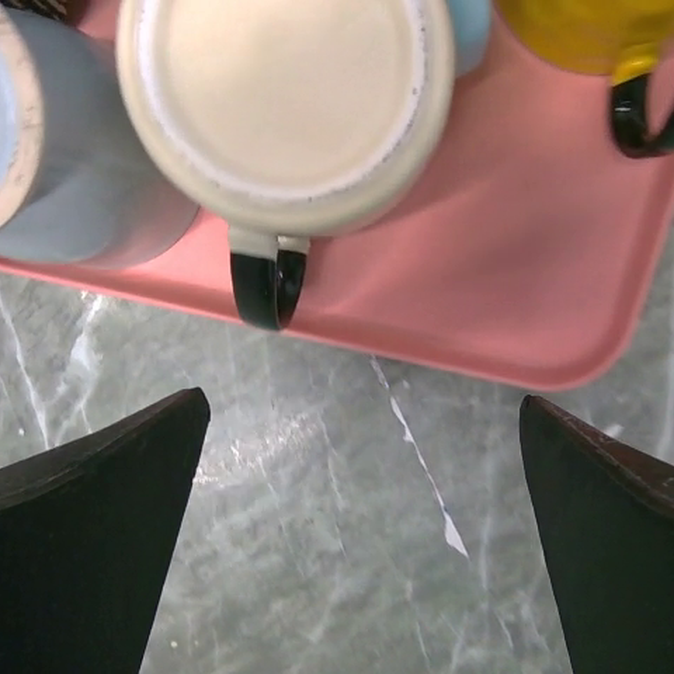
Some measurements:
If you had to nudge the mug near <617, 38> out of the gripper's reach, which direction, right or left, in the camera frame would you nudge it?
right
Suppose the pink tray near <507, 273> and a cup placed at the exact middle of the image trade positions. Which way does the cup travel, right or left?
right
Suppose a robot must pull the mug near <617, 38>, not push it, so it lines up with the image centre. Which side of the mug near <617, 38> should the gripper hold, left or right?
left
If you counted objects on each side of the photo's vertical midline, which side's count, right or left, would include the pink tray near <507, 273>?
right
